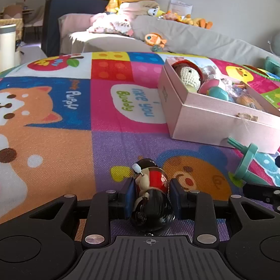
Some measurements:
which one closer to camera, the small black-and-red wind-up doll located at (153, 186) or the teal toy located at (245, 161)? Use a full sentence.
Looking at the small black-and-red wind-up doll located at (153, 186) and the teal toy located at (245, 161), the camera sits closer to the small black-and-red wind-up doll.

i need the depth for the spot at (230, 114)
Use a full sentence.
The z-distance from the camera to the spot at (230, 114) is 22.5 centimeters.

depth check: the grey sofa located at (200, 37) vs the colourful play mat located at (48, 148), which is farther
Use a full sentence.
Of the grey sofa located at (200, 37) and the colourful play mat located at (48, 148), the one farther from the camera is the grey sofa.

Please tell me the depth of the pink box located at (213, 125) as seen from the camera. Use a full sentence.
The distance between the lens and the pink box located at (213, 125) is 23.3 centimeters.

the white thermos located at (7, 46) or the spot at (269, 56) nearer to camera
Use a full sentence.
Of the white thermos located at (7, 46) and the spot at (269, 56), nearest the camera position is the white thermos located at (7, 46).

What's the z-distance of the spot at (157, 13) from the camera? Tell me briefly.
The spot at (157, 13) sits 160.9 centimeters from the camera.

